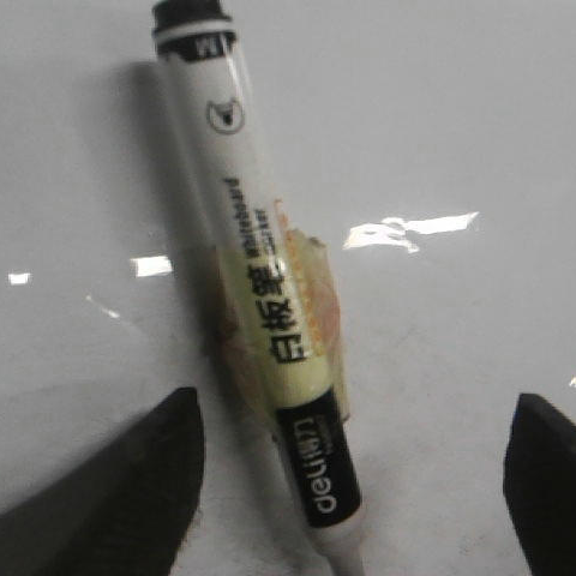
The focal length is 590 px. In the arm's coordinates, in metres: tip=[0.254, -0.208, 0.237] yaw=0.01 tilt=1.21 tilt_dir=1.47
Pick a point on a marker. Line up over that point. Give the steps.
Marker: pixel (264, 299)
Going straight down, the gripper lands at: (347, 450)
Offset right in the picture ≈ -0.024 m
Offset up in the picture ≈ 0.013 m
Picture right, in the arm's axes = (cos(yaw), sin(yaw)) = (cos(0.01), sin(0.01)) = (1.000, 0.010)
Picture up, in the arm's axes = (-sin(yaw), cos(yaw)) = (-0.010, 1.000)
Move = offset right × picture right + offset up × picture up = -0.024 × (1.000, 0.010) + 0.013 × (-0.010, 1.000) = (-0.024, 0.013) m
Target = tip + move = (0.254, -0.208) + (-0.024, 0.013) = (0.230, -0.195) m
Distance to move = √((-0.024)² + 0.013²) = 0.027 m
Lined up before moving (within 0.02 m)? 0.027 ≥ 0.02, so no
